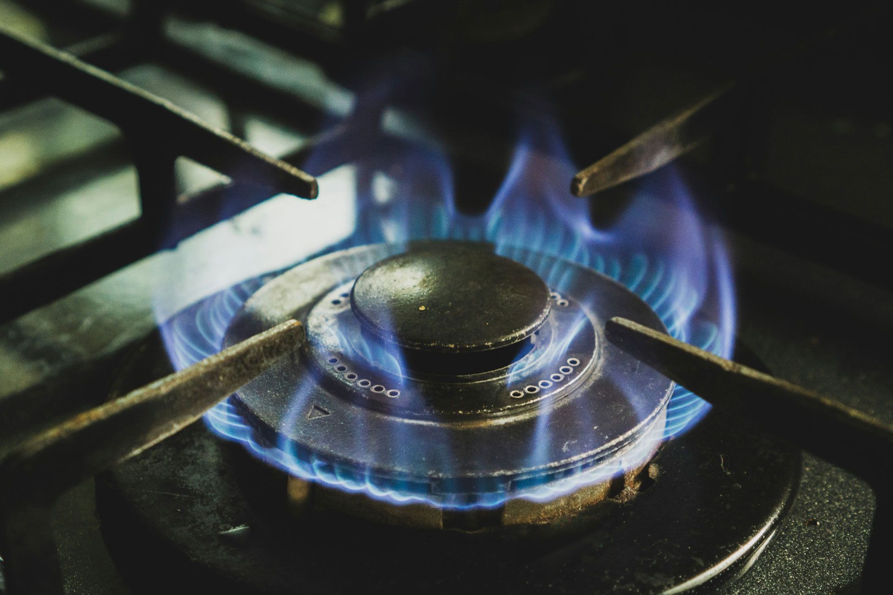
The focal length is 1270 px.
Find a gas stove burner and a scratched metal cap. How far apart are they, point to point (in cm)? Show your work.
Gas stove burner: pixel (453, 374), depth ≈ 29.6 cm
Scratched metal cap: pixel (450, 300), depth ≈ 30.4 cm
Offset in the image plane ≈ 1.7 cm
Depth offset = 30.4 - 29.6 = 0.8 cm
Total distance = sqrt(offset in the image plane^2 + depth offset^2) = sqrt(1.7^2 + 0.8^2) = 1.9 cm
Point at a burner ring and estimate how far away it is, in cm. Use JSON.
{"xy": [449, 437], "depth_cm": 28.2}
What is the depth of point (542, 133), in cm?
44.1
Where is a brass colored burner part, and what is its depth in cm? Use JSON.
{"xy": [469, 516], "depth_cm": 28.3}
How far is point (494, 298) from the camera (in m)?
0.305
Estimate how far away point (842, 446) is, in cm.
24.9
